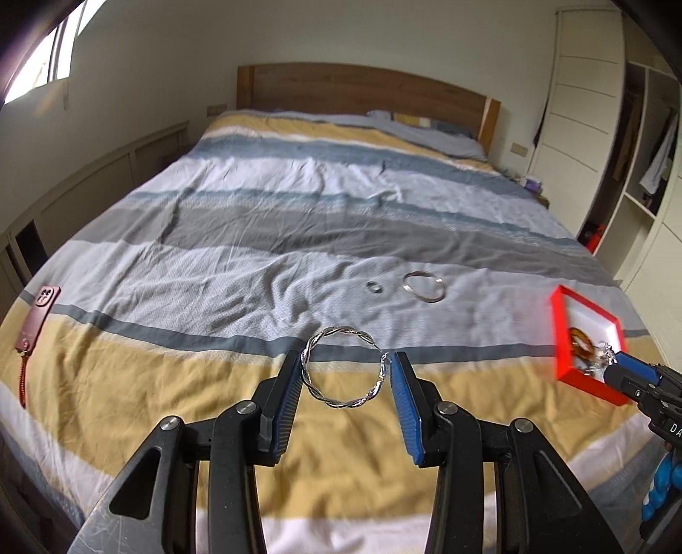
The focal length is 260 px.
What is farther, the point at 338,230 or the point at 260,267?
the point at 338,230

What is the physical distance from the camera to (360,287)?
38.1 centimetres

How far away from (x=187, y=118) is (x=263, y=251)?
1.96m

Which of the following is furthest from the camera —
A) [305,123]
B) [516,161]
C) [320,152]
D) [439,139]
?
[516,161]

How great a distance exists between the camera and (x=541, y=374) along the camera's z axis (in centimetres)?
29.0

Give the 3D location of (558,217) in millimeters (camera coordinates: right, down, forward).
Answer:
(1556, -538, 1419)

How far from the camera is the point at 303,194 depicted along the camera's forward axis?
1.983 feet

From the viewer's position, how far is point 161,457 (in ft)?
0.15

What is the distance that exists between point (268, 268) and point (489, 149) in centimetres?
196.2

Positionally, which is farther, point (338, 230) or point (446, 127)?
point (446, 127)

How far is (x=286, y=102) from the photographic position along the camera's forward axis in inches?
55.38

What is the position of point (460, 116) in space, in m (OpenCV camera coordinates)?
(0.803, -1.237, 1.439)

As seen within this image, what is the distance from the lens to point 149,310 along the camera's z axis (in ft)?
0.94

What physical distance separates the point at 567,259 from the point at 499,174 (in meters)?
0.87

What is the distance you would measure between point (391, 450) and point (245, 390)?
0.16 meters

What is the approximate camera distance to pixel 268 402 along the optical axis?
3.05 inches

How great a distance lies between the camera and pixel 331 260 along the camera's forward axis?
0.42m

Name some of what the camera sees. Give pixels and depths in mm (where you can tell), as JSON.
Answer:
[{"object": "red box", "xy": [588, 341]}, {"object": "ring", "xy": [375, 288]}, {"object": "wooden headboard", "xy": [362, 94], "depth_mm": 1384}, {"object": "wardrobe", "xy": [597, 128]}, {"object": "bangle", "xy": [424, 288]}, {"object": "maroon phone", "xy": [36, 315]}]
